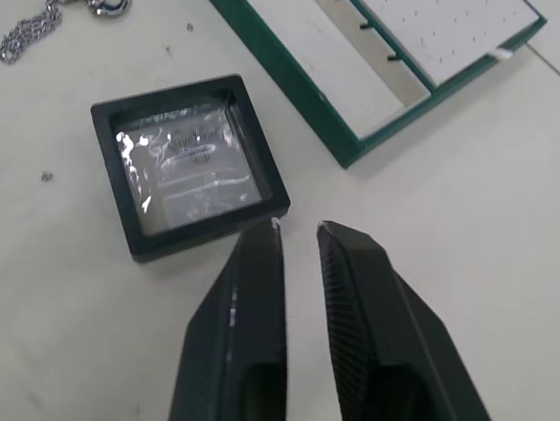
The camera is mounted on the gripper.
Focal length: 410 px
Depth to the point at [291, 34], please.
21.0 cm
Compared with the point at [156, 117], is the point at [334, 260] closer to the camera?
yes
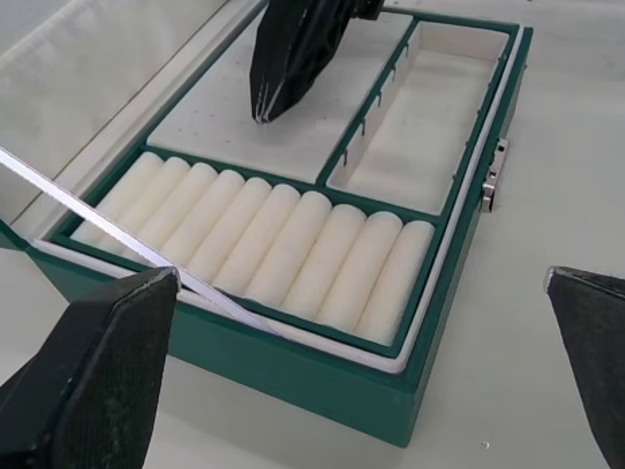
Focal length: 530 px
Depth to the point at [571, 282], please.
9.0 cm
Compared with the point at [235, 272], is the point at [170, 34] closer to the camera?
no
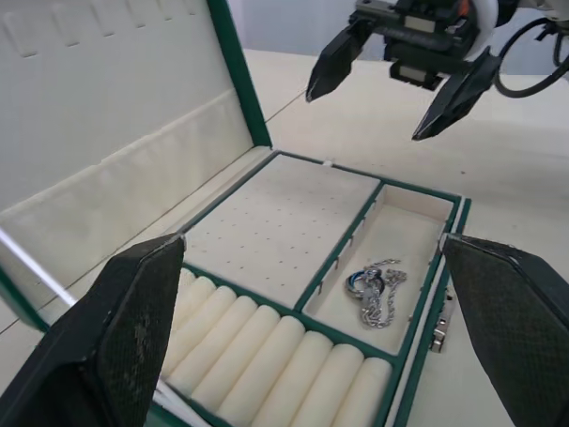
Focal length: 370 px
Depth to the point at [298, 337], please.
18.3 cm
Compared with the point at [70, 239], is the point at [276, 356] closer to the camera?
yes
